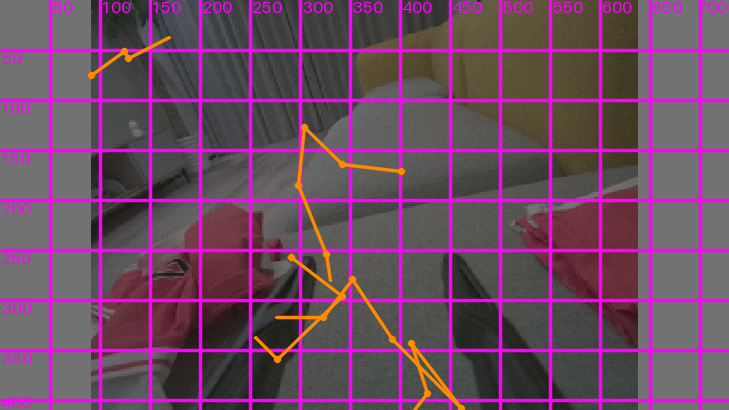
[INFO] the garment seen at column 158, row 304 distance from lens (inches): 9.4
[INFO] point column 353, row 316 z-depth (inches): 9.2
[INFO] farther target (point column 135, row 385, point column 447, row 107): point column 447, row 107
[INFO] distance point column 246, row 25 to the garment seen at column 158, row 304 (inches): 150.5
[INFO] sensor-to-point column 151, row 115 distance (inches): 123.2
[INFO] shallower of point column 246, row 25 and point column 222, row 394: point column 222, row 394
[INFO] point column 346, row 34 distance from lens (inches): 132.1
